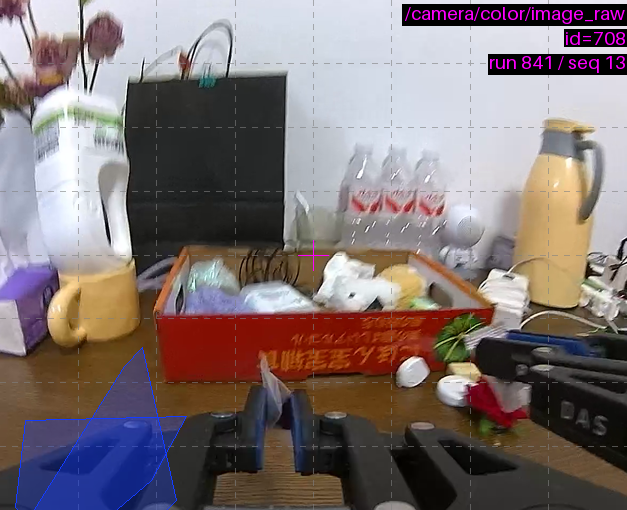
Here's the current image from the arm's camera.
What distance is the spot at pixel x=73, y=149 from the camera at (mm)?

Roughly 359mm

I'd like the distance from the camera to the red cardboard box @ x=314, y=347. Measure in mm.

Roughly 347mm

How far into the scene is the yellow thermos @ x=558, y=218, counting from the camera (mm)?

Roughly 561mm

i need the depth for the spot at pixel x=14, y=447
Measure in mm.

Roughly 218mm

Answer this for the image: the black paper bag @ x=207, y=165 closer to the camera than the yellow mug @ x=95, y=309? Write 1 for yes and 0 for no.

0

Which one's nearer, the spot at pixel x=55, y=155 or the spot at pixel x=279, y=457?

The spot at pixel x=279, y=457

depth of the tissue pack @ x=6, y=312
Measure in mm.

Roughly 329mm

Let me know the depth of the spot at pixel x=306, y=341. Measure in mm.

Roughly 344mm

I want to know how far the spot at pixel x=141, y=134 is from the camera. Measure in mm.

Roughly 554mm

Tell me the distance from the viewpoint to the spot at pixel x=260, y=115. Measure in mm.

Roughly 569mm

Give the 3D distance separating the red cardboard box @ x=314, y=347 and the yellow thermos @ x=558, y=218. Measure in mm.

Roughly 474mm

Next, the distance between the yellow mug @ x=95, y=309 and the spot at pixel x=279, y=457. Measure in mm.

Roughly 267mm

